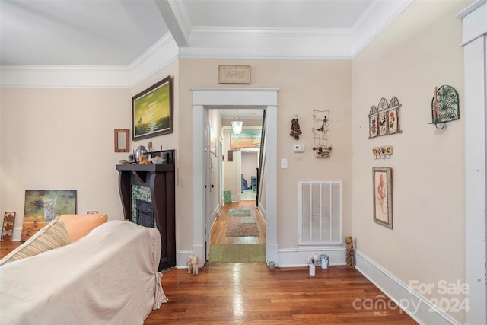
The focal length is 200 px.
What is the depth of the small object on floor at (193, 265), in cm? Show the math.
Edge pixels: (193, 254), (193, 274)
Physical size: about 22.5 cm
Size in the image = 274 - 254 = 20 px
Distance = focal length * physical size / size in the image = 200 * 22.5 / 20 = 225.0 cm
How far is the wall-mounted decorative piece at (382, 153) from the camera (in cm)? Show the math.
Edge pixels: (371, 152), (393, 151)
Physical size: about 20.6 cm
Size in the image = sqrt((393 - 371)^2 + (152 - 151)^2) = 22 px
Distance = focal length * physical size / size in the image = 200 * 20.6 / 22 = 187.3 cm
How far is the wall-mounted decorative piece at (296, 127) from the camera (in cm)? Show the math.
Edge pixels: (297, 115), (294, 139)
Physical size: about 28.5 cm
Size in the image = sqrt((297 - 294)^2 + (139 - 115)^2) = 24 px
Distance = focal length * physical size / size in the image = 200 * 28.5 / 24 = 237.5 cm
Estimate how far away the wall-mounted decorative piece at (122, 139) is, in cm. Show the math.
Edge pixels: (121, 129), (121, 152)
Physical size: about 37.6 cm
Size in the image = 152 - 129 = 23 px
Distance = focal length * physical size / size in the image = 200 * 37.6 / 23 = 327.0 cm
